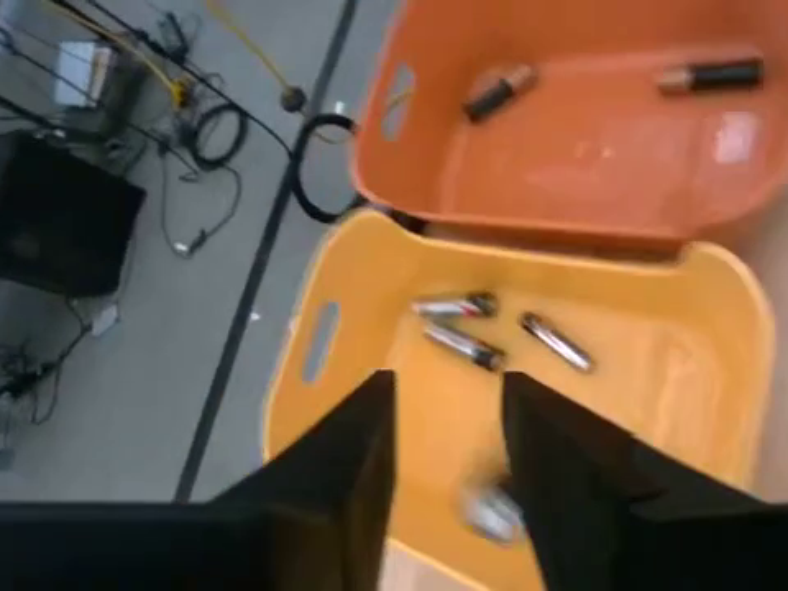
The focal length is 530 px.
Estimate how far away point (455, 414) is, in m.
0.293
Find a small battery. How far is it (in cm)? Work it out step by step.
Position in the image: (467, 345)
Edges: (425, 325), (503, 364)
Size in the image = sqrt((503 - 425)^2 + (364 - 325)^2) = 87 px
Actual size ≈ 5.1 cm
Distance = focal length * actual size / size in the image = 530 * 5.1 / 87 = 31.1 cm
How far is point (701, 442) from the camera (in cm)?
23.0
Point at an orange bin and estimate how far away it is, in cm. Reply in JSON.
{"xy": [606, 163], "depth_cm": 28.9}
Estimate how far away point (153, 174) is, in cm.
217.0
